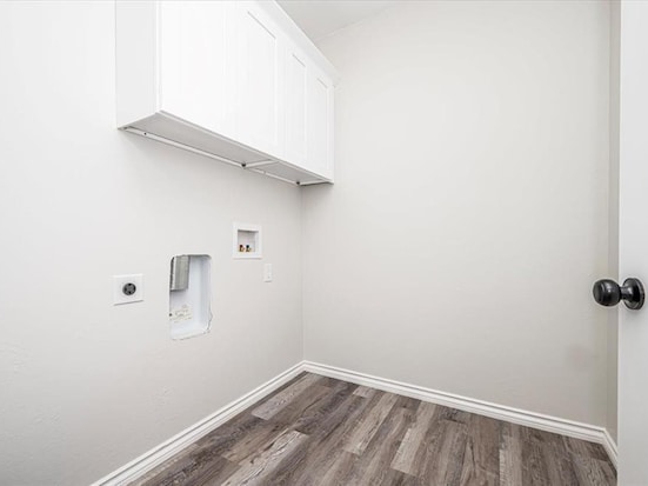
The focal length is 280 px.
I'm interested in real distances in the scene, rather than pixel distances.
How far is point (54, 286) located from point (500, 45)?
2.54m

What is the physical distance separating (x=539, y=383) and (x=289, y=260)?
5.76 ft

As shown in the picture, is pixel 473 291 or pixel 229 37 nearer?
pixel 229 37

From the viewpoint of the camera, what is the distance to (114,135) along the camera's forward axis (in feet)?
3.98

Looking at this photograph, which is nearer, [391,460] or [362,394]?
[391,460]

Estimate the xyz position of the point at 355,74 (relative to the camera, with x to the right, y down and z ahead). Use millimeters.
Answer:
(242, -1284, 2166)

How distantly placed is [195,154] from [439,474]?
197cm

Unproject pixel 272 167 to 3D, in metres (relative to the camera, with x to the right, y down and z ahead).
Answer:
(-0.34, -0.49, 1.84)

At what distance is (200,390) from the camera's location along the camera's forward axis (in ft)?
5.11

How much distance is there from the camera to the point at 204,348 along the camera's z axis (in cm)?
158

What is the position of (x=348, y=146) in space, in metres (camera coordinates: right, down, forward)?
(0.19, -0.74, 2.18)

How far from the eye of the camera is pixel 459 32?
5.94ft

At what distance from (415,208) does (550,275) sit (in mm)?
842

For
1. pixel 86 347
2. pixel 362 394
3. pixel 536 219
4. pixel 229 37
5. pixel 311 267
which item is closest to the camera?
pixel 86 347

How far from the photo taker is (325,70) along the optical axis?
6.78 feet

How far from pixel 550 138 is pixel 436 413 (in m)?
1.74

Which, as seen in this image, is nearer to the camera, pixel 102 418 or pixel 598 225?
pixel 102 418

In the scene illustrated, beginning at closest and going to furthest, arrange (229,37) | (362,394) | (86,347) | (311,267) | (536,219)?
(86,347)
(229,37)
(536,219)
(362,394)
(311,267)

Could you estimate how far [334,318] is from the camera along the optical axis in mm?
2254

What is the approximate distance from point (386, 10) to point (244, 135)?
1559 millimetres

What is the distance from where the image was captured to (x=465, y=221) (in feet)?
5.85

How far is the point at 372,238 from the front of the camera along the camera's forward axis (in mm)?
2083

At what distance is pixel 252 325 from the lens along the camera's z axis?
1.90 metres
